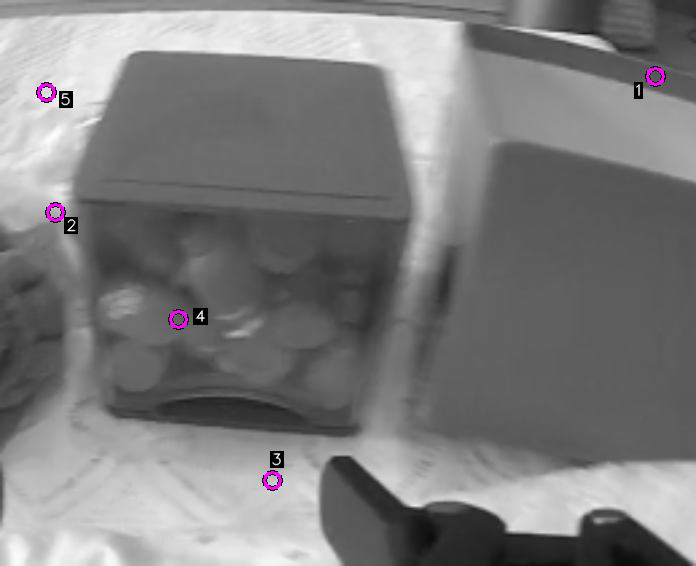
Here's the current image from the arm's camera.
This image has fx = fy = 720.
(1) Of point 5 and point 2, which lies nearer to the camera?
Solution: point 2
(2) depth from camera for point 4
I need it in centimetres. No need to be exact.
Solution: 27
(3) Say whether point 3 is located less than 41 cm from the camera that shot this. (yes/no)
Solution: Yes.
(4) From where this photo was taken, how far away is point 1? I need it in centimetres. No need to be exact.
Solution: 39
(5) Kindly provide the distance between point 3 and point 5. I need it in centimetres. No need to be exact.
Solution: 36
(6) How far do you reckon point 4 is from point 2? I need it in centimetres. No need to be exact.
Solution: 10
